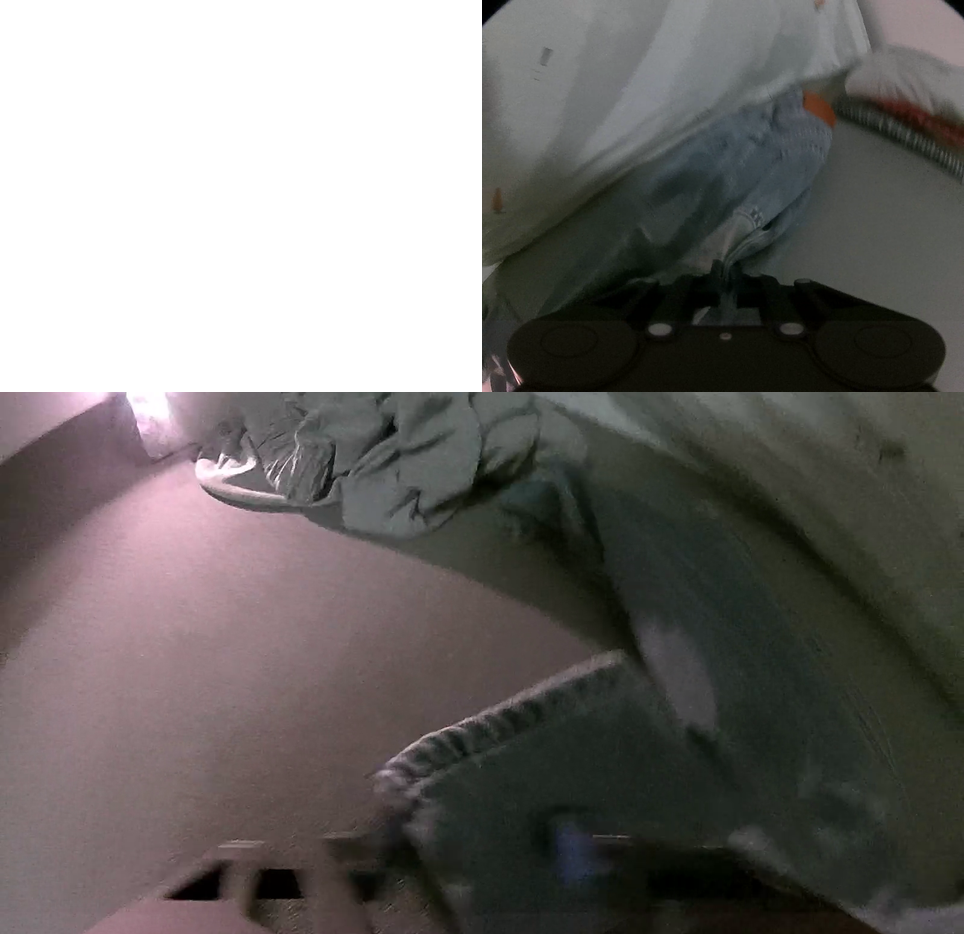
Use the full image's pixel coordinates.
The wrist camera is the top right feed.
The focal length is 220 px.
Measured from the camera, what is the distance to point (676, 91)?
0.327 meters

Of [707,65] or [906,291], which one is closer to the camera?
[906,291]

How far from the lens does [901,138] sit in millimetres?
296

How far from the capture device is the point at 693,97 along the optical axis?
34.6 centimetres

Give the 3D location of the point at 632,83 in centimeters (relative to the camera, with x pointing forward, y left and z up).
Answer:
(28.6, 14.8, 19.4)

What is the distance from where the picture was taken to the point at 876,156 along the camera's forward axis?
1.048ft

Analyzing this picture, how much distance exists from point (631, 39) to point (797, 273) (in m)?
0.398

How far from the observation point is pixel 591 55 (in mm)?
231

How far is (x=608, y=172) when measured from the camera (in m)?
0.350

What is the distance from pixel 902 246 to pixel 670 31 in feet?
1.463

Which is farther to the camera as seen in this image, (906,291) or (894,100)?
(894,100)

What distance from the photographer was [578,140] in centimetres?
29.7

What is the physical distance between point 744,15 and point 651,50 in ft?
0.575

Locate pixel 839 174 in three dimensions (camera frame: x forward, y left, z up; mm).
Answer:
(318, -175, 54)

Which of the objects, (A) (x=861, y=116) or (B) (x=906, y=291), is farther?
(A) (x=861, y=116)

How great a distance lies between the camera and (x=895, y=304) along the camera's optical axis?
0.585ft

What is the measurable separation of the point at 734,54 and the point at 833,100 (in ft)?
0.811

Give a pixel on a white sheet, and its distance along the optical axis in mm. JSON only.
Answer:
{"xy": [663, 75], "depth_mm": 301}
